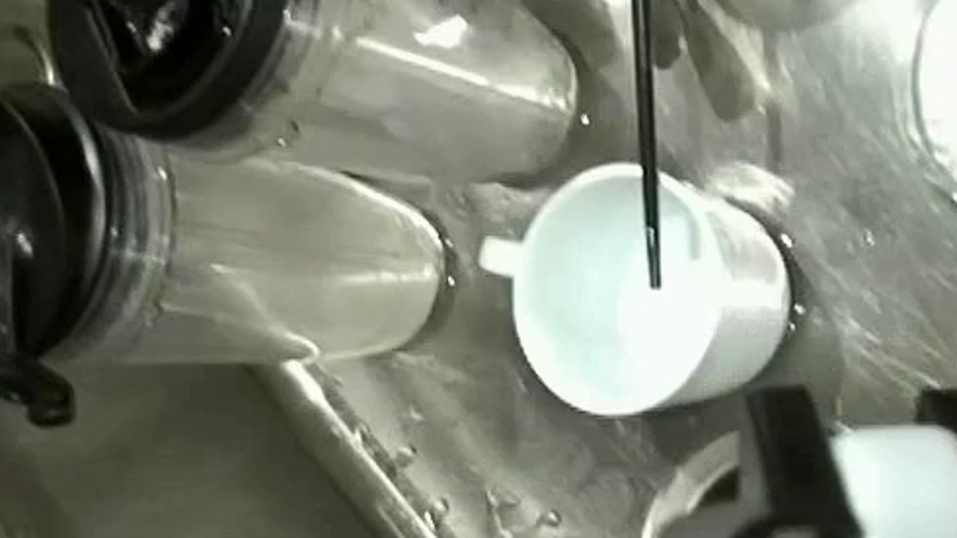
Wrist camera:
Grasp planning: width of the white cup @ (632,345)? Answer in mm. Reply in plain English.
Edge to edge, the white cup @ (632,345) spans 99 millimeters.
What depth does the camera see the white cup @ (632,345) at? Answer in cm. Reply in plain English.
The camera sees the white cup @ (632,345) at a depth of 52.6 centimeters.
